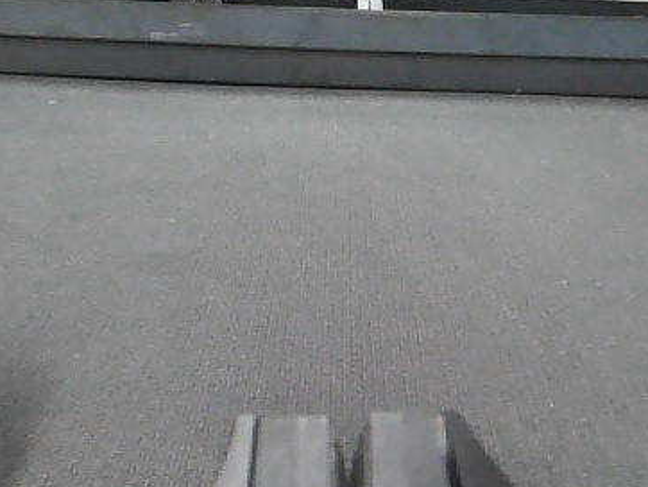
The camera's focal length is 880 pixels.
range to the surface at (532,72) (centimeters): 94.8
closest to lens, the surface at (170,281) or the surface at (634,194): surface at (170,281)
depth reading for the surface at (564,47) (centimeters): 94.3
